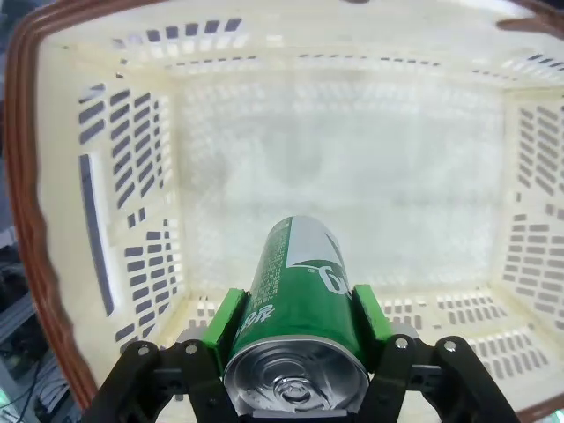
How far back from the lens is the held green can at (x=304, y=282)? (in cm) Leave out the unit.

13.0

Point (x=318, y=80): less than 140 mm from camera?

nope

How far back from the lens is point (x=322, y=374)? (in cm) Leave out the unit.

10.0

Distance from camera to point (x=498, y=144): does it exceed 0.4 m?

nope

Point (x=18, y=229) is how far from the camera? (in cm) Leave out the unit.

11.0

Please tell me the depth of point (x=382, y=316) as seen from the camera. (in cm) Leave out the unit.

11.5

